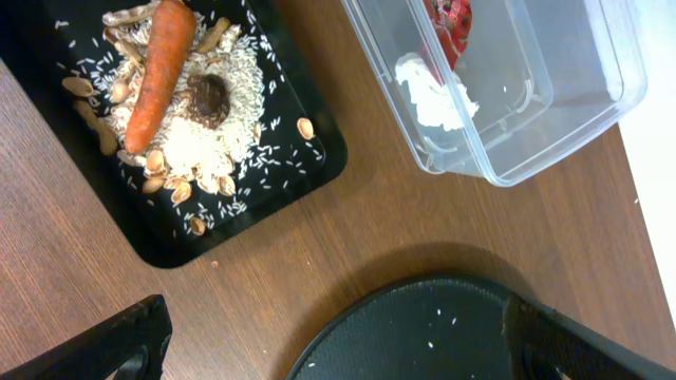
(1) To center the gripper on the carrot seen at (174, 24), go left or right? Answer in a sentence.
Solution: Compared with the jaws, the carrot seen at (174, 24) is off to the left.
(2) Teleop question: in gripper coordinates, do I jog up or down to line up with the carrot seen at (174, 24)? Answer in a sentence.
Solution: In the end effector's frame, pointing straight at the carrot seen at (174, 24) requires the gripper to move up.
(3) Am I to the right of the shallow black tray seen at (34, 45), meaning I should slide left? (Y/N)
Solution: Y
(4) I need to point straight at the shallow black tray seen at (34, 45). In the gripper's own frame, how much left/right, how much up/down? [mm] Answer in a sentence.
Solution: The in-plane displacement from the gripper axis to the shallow black tray seen at (34, 45) amounts to 233 millimeters left and 58 millimeters up.
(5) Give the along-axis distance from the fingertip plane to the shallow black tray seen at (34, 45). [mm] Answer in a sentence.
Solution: Along the tool axis, the shallow black tray seen at (34, 45) sits beyond the tool tip by 211 millimeters.
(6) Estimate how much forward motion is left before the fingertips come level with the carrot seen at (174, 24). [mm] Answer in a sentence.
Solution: Counting only the direction the gripper points, the carrot seen at (174, 24) is ahead of the jaw tips by 217 millimeters.
